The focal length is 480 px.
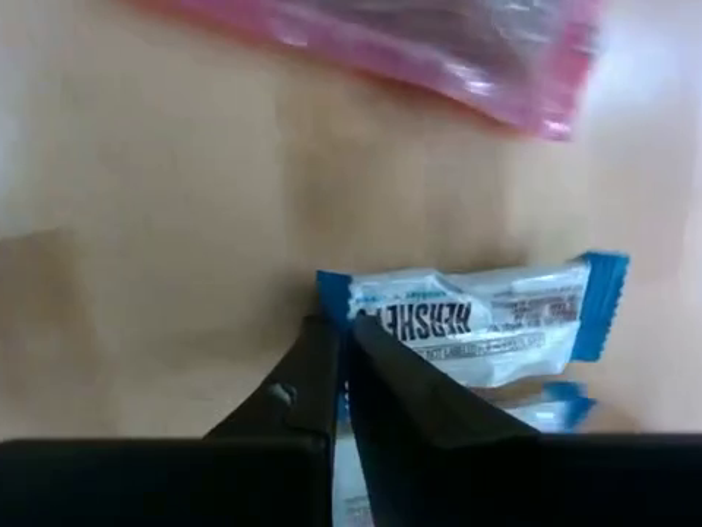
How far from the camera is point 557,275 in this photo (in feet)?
0.424

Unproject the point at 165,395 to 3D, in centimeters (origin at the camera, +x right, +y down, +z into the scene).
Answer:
(-4.2, 3.0, 10.3)

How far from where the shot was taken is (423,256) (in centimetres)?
12.4

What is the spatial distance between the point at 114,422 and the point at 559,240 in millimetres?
126

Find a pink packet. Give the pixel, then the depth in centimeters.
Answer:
[426,43], 10.8 centimeters

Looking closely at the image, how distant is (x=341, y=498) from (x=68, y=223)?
0.087 meters

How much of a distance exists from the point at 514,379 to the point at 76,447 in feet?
0.396

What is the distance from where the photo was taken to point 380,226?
0.116 meters

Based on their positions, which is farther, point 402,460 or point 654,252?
point 654,252

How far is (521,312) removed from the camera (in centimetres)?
12.7

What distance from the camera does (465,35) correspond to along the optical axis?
112 mm

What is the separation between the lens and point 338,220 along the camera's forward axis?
4.36 inches

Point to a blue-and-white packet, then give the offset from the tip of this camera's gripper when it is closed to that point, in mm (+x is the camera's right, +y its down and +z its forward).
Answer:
(468, 322), offset (29, -3, 12)

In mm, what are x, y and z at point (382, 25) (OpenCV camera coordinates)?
(7, -51, 102)

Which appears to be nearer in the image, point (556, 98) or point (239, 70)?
point (239, 70)

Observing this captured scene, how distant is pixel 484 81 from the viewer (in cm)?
11.7

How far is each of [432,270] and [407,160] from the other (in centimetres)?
2.8

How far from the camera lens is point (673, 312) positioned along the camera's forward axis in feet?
0.570

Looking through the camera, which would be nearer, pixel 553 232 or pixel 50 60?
pixel 50 60
